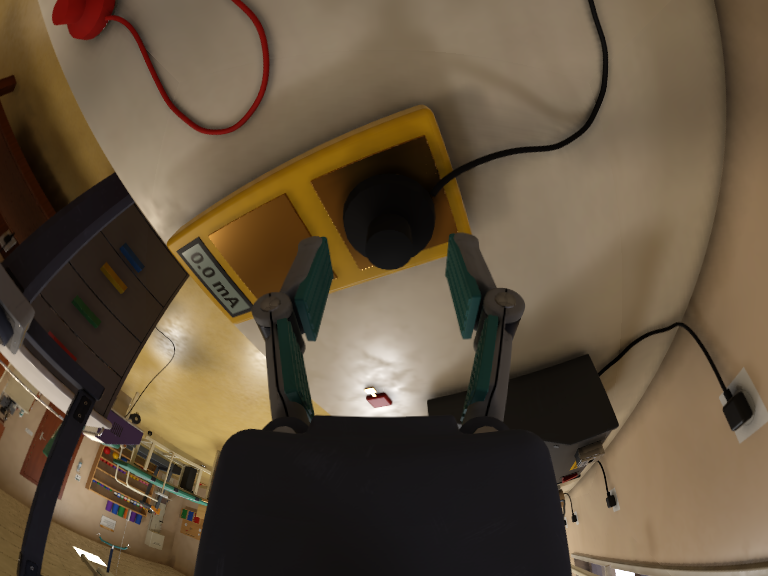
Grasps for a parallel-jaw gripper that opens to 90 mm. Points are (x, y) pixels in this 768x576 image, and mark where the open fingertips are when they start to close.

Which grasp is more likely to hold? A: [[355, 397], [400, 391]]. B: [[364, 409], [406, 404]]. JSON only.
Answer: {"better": "A", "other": "misses"}

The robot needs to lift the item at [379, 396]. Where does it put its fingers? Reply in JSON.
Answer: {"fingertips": [[361, 400], [396, 392]]}

